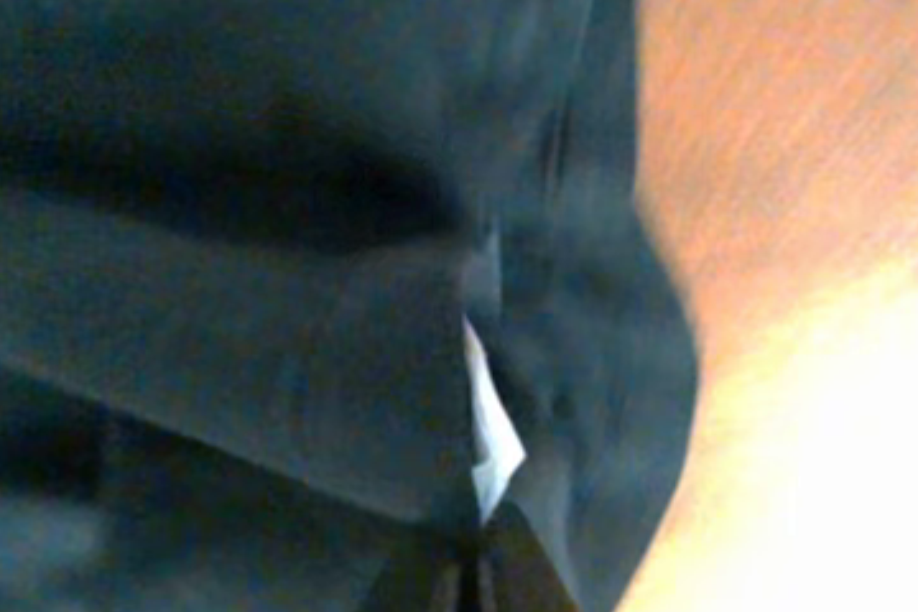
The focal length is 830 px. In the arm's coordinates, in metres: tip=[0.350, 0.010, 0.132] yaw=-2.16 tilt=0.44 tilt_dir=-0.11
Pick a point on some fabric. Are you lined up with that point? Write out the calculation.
Fabric: at (118, 169)
Where the gripper would land: (575, 345)
Offset right in the image ≈ -0.150 m
Offset up in the image ≈ 0.050 m
Image right, in the arm's axes = (cos(yaw), sin(yaw)) = (cos(-2.16), sin(-2.16)) = (-0.556, -0.831)
Image up, in the arm's axes = (-sin(yaw), cos(yaw)) = (0.831, -0.556)
Move = offset right × image right + offset up × image up = -0.150 × (-0.556, -0.831) + 0.050 × (0.831, -0.556) = (0.125, 0.097) m
Target = tip + move = (0.350, 0.010) + (0.125, 0.097) = (0.475, 0.107) m
Distance to move = √(0.125² + 0.097²) = 0.158 m
Lined up (within 0.02 m)? 0.158 ≥ 0.02, so no
